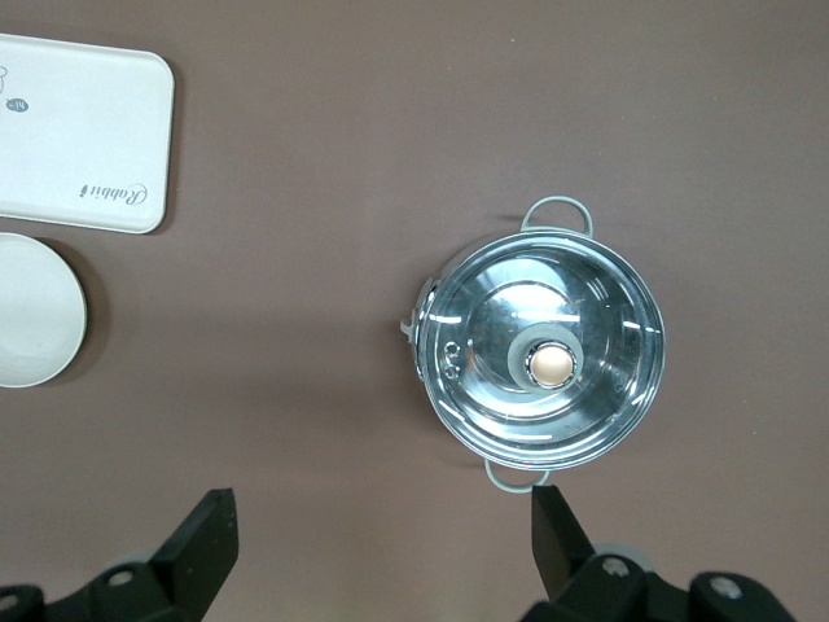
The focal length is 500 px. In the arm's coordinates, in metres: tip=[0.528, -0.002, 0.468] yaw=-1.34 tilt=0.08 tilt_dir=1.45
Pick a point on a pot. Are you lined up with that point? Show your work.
Pot: at (536, 333)
Going straight down, the gripper lands at: (428, 341)
Error right in the picture: about 0.101 m
Error up in the picture: about 0.013 m
Picture right, in the arm's axes = (cos(yaw), sin(yaw)) = (cos(-1.34), sin(-1.34)) = (0.229, -0.973)
Picture up, in the arm's axes = (-sin(yaw), cos(yaw)) = (0.973, 0.229)
Move = error right * picture right + error up * picture up = 0.101 * (0.229, -0.973) + 0.013 * (0.973, 0.229) = (0.036, -0.095) m
New position = tip + move = (0.528, -0.002) + (0.036, -0.095) = (0.564, -0.097) m
Length of the move = sqrt(0.036^2 + (-0.095)^2) = 0.102 m
Lined up (within 0.02 m)? 0.102 >= 0.02, so no
